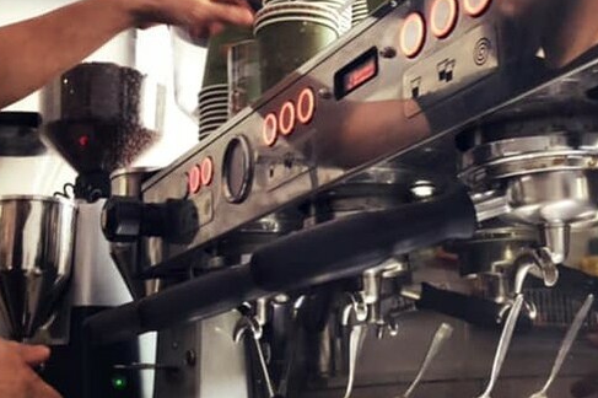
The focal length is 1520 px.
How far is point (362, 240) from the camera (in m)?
0.920
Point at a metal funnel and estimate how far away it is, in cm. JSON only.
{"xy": [28, 258], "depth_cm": 139.9}
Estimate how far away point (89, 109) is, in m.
1.530
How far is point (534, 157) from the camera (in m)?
0.890
